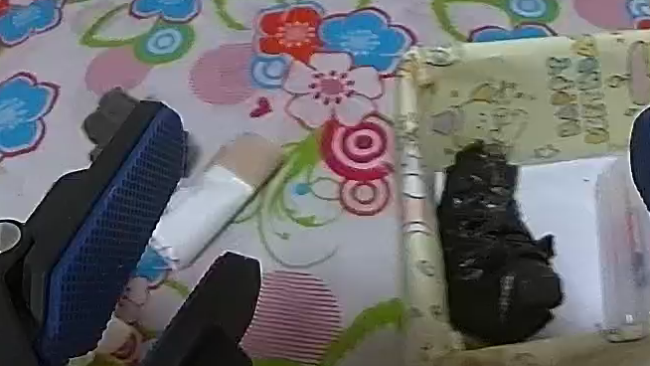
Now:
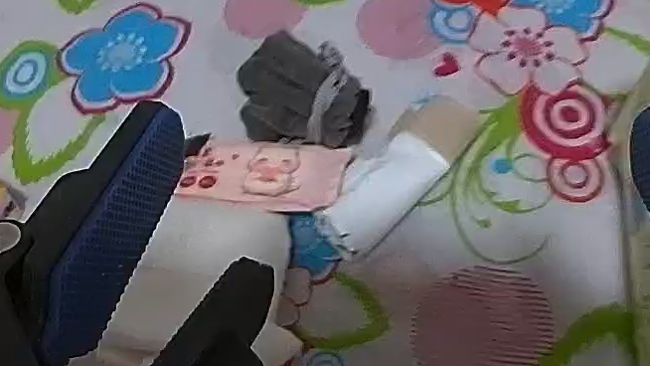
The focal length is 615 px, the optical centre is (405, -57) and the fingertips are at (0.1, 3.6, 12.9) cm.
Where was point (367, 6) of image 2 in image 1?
[199, 62]
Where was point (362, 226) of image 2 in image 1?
[179, 240]
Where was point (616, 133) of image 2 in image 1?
[390, 155]
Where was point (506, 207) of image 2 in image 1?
[303, 222]
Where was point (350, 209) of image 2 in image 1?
[170, 227]
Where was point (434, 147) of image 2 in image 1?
[240, 176]
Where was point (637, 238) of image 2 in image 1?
[409, 244]
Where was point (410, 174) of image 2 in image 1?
[220, 198]
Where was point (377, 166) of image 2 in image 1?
[193, 193]
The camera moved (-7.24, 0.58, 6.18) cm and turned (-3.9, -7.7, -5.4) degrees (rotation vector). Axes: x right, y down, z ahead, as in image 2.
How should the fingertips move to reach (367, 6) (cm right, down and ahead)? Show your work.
In image 1: (199, 62)
Lens distortion: too large to triangulate
Depth ≈ 37.7 cm
Right of the camera = (x - centre x) * depth / focal length = (367 - 405) * 37.7 / 615 = -2.3 cm
Down from the camera = (y - centre y) * depth / focal length = (6 - (-57)) * 37.7 / 615 = 3.9 cm
Offset = (right, down, depth) - fingertips = (-2.3, 3.9, 37.7) - (0.1, 3.6, 12.9) = (-2.4, 0.3, 24.8) cm
If I closed now, would that point be between the fingertips? no
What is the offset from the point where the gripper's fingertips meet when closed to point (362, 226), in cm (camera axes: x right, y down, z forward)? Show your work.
In image 1: (179, 240)
Lens distortion: too large to triangulate
Depth ≈ 23.4 cm
Right of the camera ≈ -1.8 cm
Down from the camera ≈ 11.6 cm
Offset = (right, down, depth) - fingertips = (-1.8, 11.6, 23.4) - (0.1, 3.6, 12.9) = (-1.9, 8.0, 10.5) cm
If I closed now, would that point be between the fingertips? no
